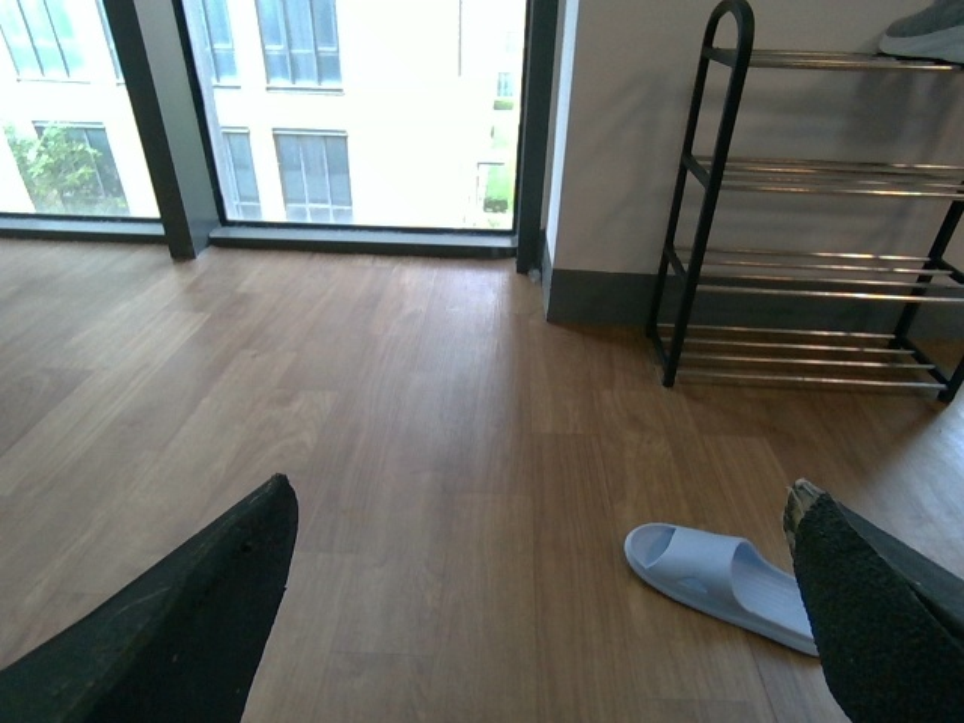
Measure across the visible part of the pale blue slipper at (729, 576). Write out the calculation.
Actual size ≈ 9.0 cm
Opposite edges: (714, 615), (745, 539)
Apparent size = √((745 − 714)² + (615 − 539)²) = 82 px
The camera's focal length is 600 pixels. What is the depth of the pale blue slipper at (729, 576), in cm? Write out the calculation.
Distance from the camera = focal length × actual size / apparent size = 600 × 9.0 / 82 = 65.9 cm
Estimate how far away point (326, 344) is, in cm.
114.9
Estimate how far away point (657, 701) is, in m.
0.590
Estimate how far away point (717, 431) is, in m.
0.936
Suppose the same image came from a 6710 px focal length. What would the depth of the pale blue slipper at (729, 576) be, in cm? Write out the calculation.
Distance from the camera = focal length × actual size / apparent size = 6710 × 9.0 / 82 = 736.5 cm
